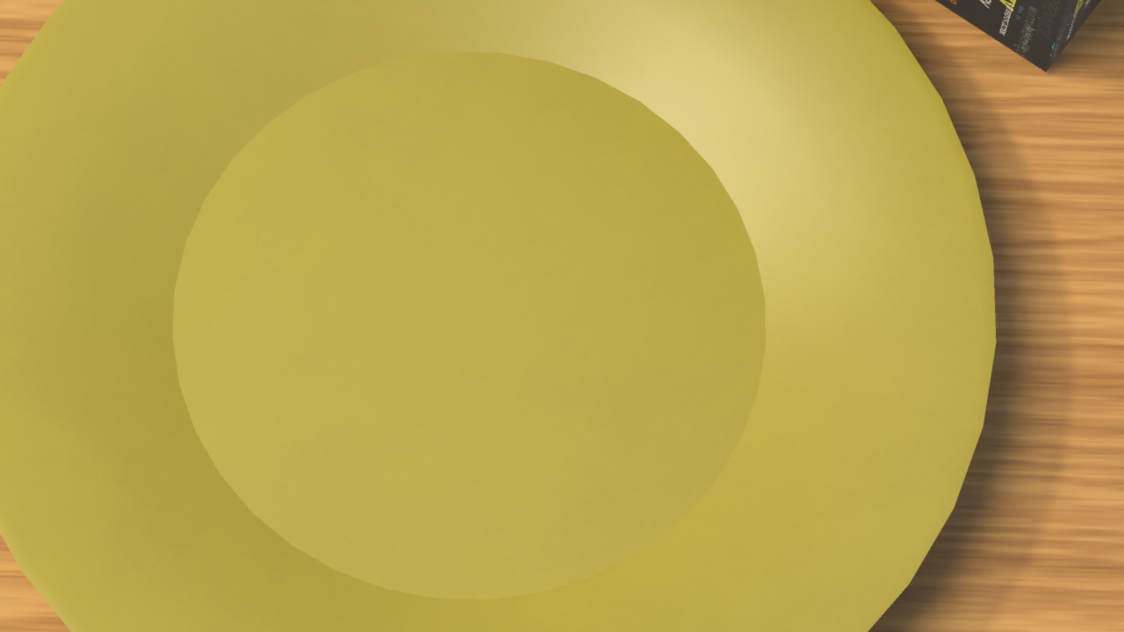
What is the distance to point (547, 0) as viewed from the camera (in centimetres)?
89.9

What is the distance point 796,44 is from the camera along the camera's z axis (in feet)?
2.923

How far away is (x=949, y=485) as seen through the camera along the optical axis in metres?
0.849

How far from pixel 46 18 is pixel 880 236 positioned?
0.184m

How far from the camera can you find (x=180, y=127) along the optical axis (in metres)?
0.886

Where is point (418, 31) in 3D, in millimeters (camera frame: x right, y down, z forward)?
(-30, -60, 899)

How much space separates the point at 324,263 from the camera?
0.880 meters

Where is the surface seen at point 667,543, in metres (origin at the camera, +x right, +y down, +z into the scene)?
(0.021, 0.046, 0.857)

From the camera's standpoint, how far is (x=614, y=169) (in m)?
0.890

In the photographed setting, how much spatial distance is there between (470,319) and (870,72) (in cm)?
9.9

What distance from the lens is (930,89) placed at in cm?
88.3

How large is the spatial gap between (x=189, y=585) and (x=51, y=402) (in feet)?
0.157

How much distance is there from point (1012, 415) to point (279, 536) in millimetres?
153

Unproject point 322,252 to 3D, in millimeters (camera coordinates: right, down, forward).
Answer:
(-50, -13, 881)

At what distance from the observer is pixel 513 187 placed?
887mm

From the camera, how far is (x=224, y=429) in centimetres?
86.5

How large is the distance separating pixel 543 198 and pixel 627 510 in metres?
0.071
